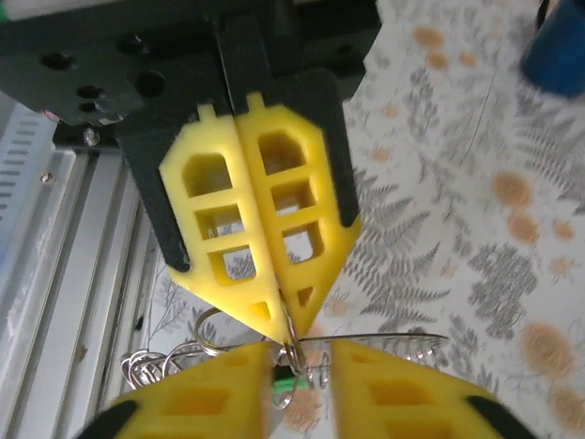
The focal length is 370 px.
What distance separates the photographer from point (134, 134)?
0.084 meters

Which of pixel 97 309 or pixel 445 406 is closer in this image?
pixel 445 406

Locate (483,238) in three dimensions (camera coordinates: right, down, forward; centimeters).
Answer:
(17.0, 1.7, 32.3)

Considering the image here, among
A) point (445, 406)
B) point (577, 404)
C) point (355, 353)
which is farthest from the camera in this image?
point (577, 404)

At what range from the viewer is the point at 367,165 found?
348mm

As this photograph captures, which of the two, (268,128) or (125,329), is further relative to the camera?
(125,329)

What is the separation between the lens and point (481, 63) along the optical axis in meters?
0.425

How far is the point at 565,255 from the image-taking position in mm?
322

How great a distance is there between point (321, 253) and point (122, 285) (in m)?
0.242

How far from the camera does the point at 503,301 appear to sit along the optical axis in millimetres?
299

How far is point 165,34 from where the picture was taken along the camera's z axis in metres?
0.083

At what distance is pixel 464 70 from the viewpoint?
41.7 cm

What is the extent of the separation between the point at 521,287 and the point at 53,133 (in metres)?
0.438

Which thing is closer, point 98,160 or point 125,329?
point 125,329

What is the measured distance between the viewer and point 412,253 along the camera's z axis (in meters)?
0.312

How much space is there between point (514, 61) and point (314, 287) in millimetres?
471

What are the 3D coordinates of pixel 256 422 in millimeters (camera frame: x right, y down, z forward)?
(-7, 38, 68)

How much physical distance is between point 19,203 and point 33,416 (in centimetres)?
16.7

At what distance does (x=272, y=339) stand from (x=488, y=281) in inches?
10.55

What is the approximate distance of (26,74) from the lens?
3.25 inches

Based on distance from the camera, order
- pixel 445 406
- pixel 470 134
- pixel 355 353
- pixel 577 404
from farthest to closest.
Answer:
1. pixel 470 134
2. pixel 577 404
3. pixel 355 353
4. pixel 445 406

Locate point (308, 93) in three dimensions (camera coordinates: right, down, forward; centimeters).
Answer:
(0.4, -3.0, 8.8)

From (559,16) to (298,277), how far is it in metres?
0.437
